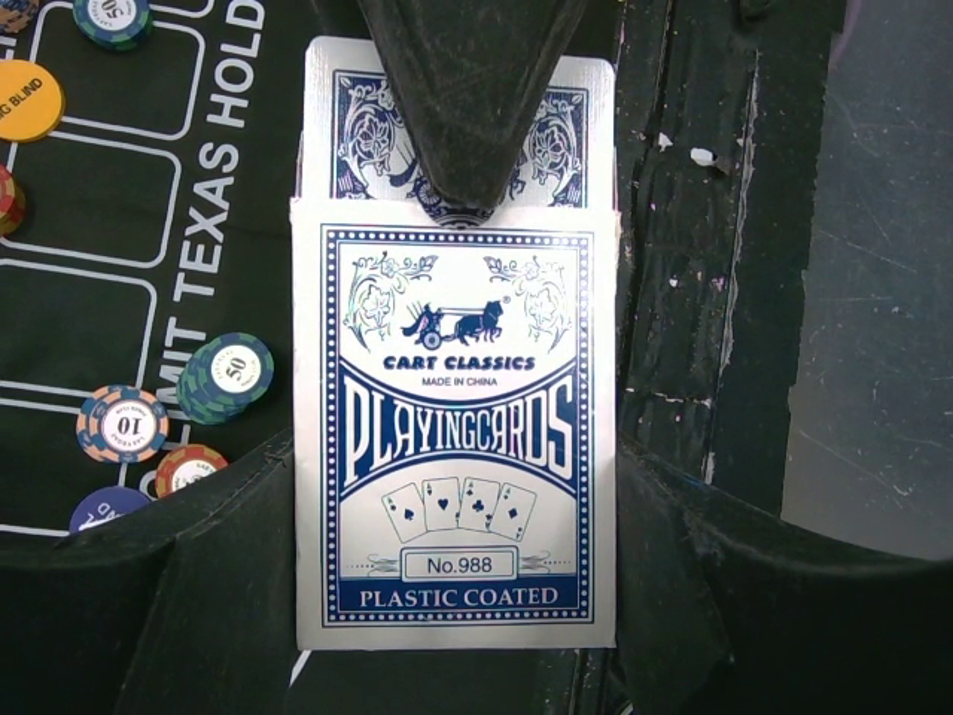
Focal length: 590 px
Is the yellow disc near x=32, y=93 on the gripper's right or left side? left
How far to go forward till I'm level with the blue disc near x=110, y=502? ~6.5 centimetres
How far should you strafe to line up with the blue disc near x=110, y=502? 19.8 centimetres left
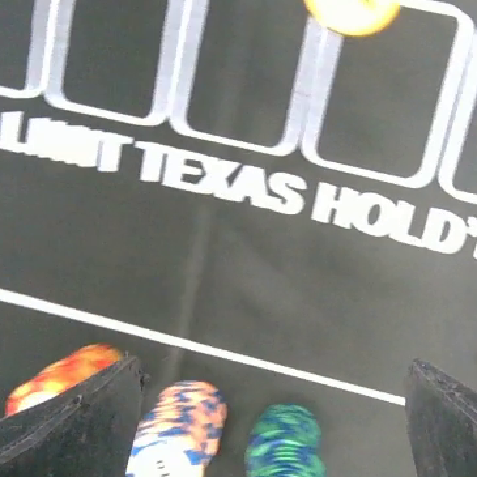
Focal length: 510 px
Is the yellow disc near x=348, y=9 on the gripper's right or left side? right
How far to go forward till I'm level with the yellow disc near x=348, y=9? ~21.7 centimetres
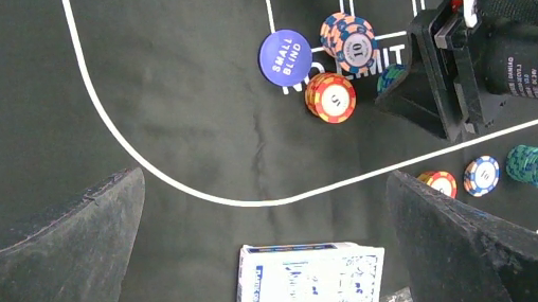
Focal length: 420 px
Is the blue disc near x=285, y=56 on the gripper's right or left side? right
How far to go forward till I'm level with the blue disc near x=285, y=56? ~19.1 centimetres
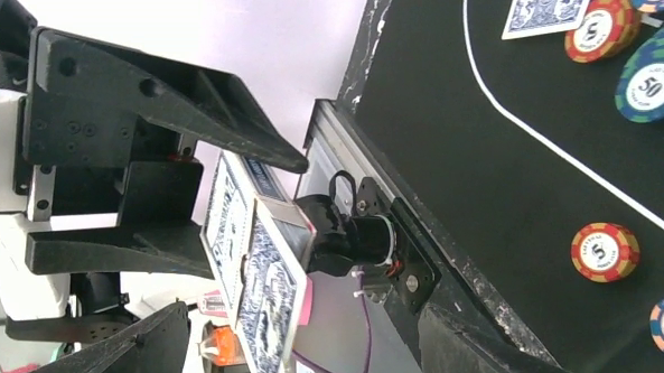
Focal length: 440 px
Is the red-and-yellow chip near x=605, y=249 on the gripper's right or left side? right
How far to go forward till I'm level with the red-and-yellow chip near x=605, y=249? ~11.1 centimetres
